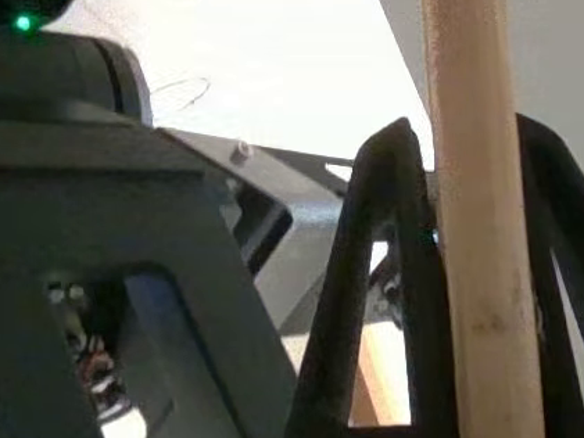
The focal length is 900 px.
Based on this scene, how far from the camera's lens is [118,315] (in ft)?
1.728

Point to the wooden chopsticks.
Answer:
[476,222]

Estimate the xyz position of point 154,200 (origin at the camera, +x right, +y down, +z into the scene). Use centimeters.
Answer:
(-7.0, -1.0, 47.3)

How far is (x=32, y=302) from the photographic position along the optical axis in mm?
394

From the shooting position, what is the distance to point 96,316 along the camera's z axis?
546 millimetres

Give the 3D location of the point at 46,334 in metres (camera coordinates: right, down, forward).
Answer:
(-0.101, 0.048, 0.387)

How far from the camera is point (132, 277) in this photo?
0.444 metres

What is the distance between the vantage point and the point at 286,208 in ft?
1.730

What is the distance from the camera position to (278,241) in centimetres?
53.8

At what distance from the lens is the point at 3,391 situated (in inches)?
14.15

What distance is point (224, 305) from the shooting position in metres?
0.446
